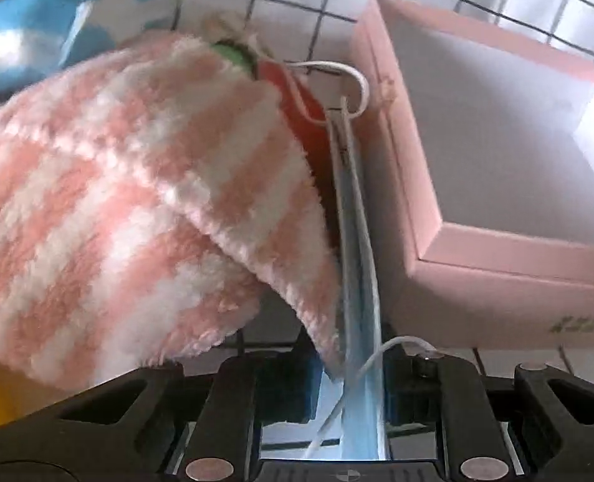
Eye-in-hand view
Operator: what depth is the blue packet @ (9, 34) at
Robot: approx. 12.5 cm
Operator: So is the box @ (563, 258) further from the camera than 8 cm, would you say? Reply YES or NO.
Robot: YES
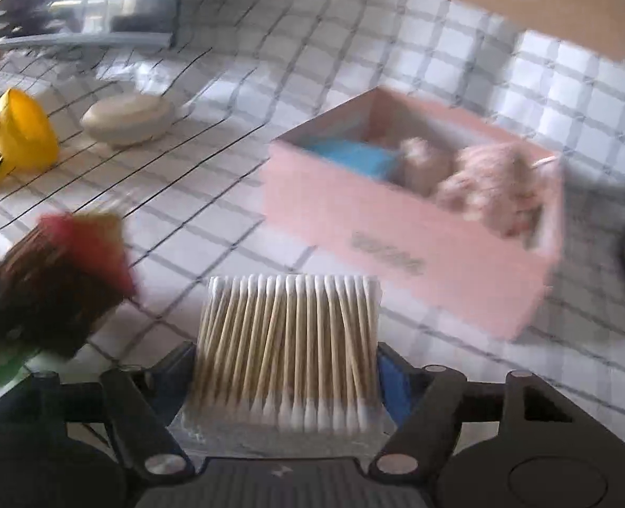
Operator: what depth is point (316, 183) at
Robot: approx. 25.1 cm
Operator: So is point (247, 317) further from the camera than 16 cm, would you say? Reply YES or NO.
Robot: NO
